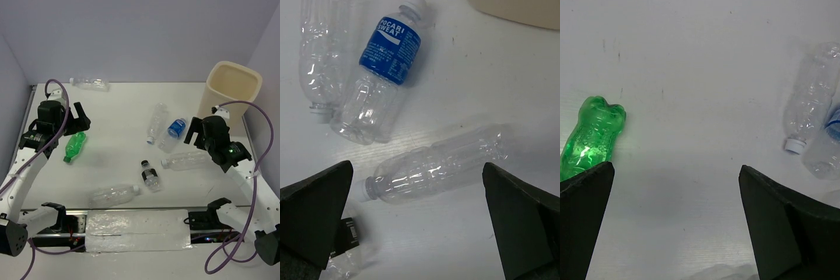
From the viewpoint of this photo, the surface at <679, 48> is thirty-nine centimetres away.
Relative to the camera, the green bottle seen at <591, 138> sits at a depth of twenty-eight centimetres.
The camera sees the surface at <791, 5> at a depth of forty-nine centimetres.
